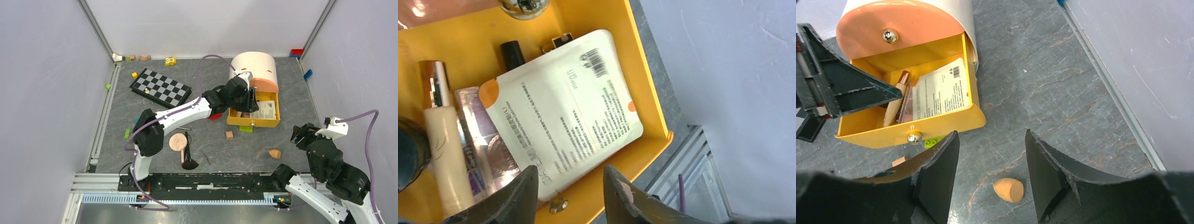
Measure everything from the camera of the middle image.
What side-to-side motion aligns the claw with the gold cap seen at (435,85)? Roughly is fine. Left: 8 centimeters.
Measure how far the pinkish pack seen at (489,145) is from the gripper's fingertips. Roughly is fine. Roughly 7 centimeters.
Is the gripper's aim off the white sachet seen at (567,109) by no more than 2 centimeters? Yes.
how far till the fingertips are even with the gold cap seen at (435,85)
Roughly is fine. Roughly 4 centimeters.
In this wrist-cam shot, is the drawer seen at (595,199) right of the fingers? Yes.
How far is the white sachet seen at (567,109) beyond where the jaws currently end, along the gripper axis? Roughly is fine. Roughly 6 centimeters.
